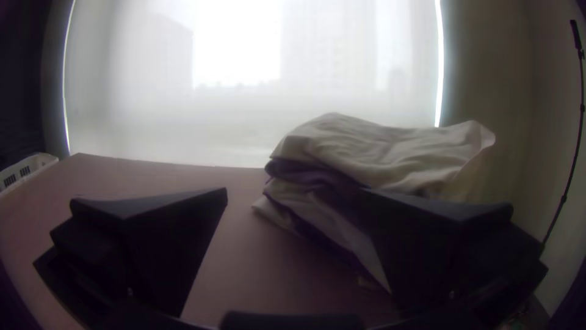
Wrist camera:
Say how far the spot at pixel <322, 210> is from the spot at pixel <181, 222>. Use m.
0.189 m
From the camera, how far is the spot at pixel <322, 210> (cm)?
22.9 cm
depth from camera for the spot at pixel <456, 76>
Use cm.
62.7 cm
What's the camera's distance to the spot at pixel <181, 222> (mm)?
62 mm
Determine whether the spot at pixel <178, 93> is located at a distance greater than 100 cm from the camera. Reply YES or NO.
NO
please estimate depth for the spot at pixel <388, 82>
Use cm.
65.2 cm
